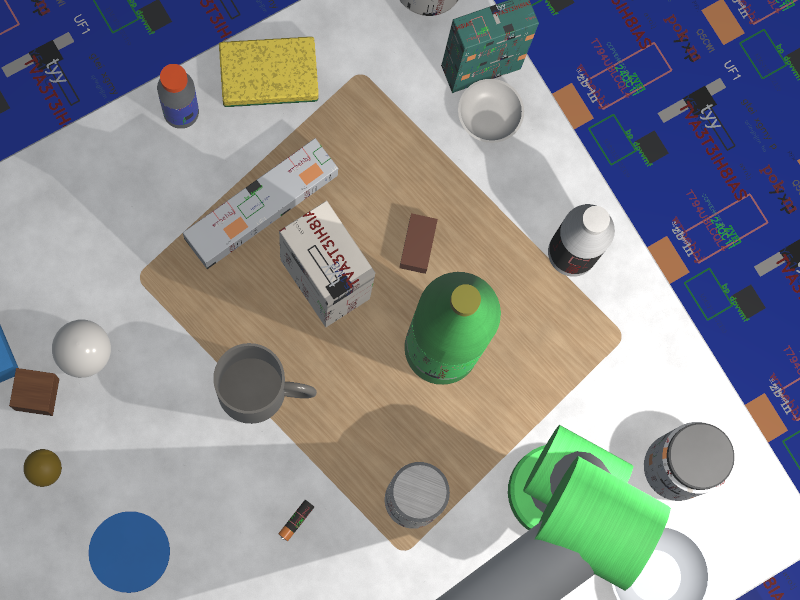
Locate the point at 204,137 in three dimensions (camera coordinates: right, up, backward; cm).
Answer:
(-23.3, 19.4, -215.3)

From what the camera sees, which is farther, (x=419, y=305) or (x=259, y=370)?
(x=259, y=370)

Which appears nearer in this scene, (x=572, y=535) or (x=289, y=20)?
(x=572, y=535)

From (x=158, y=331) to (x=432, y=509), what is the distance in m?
0.397

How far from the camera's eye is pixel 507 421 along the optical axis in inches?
83.07

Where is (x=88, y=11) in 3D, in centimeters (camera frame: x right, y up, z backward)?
(-53.6, 49.6, -310.4)

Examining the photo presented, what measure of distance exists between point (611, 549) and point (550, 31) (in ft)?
5.857

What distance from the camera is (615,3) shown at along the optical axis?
124.45 inches

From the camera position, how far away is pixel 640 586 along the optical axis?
2080 millimetres

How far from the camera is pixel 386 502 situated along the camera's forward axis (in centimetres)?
204.4

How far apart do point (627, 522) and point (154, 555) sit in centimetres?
73.9

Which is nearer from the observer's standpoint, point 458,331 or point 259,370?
point 458,331

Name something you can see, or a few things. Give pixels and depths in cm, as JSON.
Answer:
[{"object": "block", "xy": [34, 392], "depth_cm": 204.1}, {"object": "bottle", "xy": [581, 240], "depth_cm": 201.0}]

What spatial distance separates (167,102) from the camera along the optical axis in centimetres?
205.7

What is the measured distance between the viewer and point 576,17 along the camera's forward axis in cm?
315.2

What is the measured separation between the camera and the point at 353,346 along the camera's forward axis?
2116 millimetres

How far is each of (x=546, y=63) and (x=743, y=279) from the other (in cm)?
50.4

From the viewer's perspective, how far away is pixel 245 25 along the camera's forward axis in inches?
122.66
